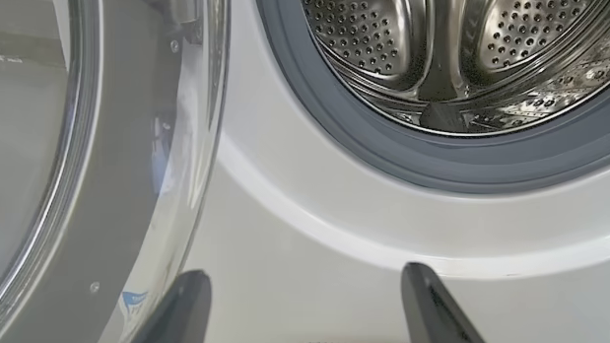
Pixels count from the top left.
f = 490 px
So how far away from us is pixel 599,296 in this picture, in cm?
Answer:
38.6 cm.
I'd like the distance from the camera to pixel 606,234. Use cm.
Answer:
36.4 cm.
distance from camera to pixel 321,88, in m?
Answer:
0.332 m.
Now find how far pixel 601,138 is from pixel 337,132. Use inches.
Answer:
7.2 in.
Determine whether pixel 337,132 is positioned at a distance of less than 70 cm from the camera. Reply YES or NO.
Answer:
YES.
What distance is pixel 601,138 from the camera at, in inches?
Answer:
12.9 in.
